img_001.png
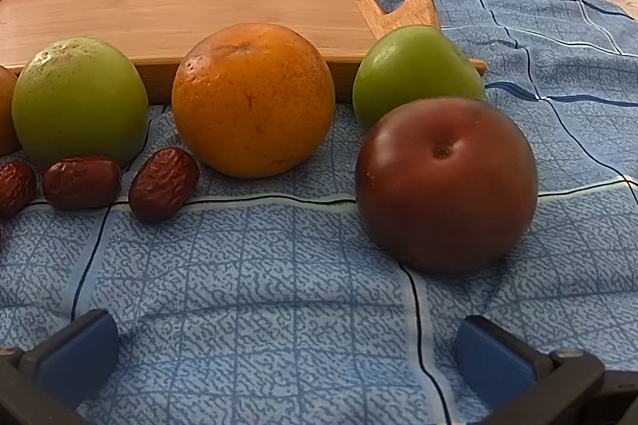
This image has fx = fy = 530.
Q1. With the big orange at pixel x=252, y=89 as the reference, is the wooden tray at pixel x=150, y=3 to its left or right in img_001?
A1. left

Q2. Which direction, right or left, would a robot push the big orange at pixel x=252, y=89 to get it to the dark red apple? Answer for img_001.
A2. right

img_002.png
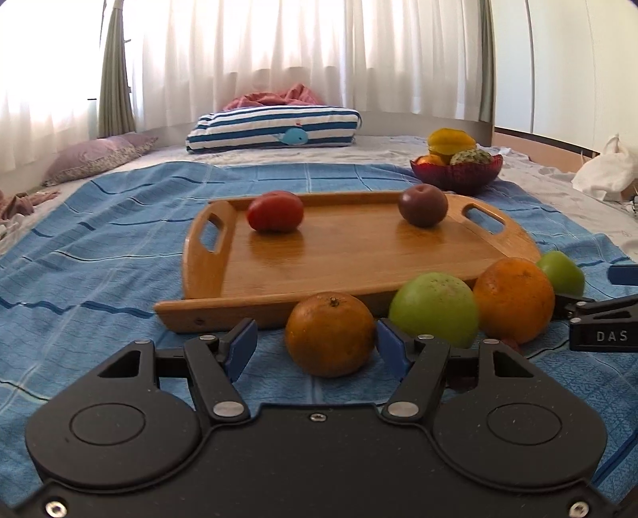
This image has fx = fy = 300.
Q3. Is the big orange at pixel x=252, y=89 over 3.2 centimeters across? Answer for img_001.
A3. yep

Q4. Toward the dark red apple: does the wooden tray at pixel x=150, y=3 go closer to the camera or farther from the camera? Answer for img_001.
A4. closer

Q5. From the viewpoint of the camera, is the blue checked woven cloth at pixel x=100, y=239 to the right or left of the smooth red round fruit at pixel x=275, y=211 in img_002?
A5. left

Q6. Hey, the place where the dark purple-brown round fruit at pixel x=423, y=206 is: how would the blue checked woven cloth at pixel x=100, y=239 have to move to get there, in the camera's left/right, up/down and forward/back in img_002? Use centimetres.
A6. right by 42.4, then up by 4.0, then forward by 1.9

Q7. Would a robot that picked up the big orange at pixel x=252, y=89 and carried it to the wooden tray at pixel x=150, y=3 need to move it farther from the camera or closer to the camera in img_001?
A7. farther

